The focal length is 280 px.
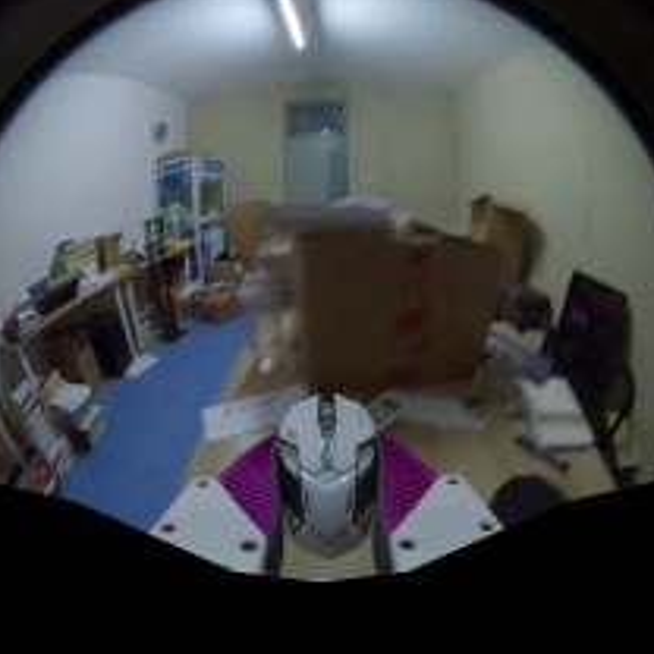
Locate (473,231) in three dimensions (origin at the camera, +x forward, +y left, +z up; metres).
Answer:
(2.166, -1.347, 0.887)

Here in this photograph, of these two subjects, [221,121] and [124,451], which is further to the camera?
[221,121]

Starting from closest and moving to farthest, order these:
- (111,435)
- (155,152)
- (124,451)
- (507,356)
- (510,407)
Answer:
(510,407), (507,356), (124,451), (111,435), (155,152)

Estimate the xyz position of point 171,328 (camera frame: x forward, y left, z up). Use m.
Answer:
(2.271, 1.444, -0.008)

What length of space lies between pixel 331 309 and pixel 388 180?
3545 millimetres

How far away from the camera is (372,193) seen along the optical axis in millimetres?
3389

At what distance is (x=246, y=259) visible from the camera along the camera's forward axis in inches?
120.51

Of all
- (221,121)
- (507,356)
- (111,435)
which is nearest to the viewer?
(507,356)

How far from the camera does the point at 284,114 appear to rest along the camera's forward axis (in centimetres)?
297.2

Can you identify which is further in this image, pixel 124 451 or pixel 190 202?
pixel 190 202

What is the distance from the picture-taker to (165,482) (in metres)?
0.978

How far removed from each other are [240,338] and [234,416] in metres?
1.934

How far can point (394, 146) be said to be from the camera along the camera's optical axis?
3.103 m

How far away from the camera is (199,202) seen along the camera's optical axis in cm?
278.0

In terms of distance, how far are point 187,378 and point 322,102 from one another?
12.532 ft

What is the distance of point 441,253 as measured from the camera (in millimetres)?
453

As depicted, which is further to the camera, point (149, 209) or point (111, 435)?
point (149, 209)

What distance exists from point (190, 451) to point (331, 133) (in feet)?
12.712

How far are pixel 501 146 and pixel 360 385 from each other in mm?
2979

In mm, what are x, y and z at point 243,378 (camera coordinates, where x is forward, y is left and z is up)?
(601, 190, -118)

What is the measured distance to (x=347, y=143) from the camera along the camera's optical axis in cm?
312.9

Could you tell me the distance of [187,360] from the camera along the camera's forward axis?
6.495 feet

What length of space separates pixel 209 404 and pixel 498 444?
156.4 cm
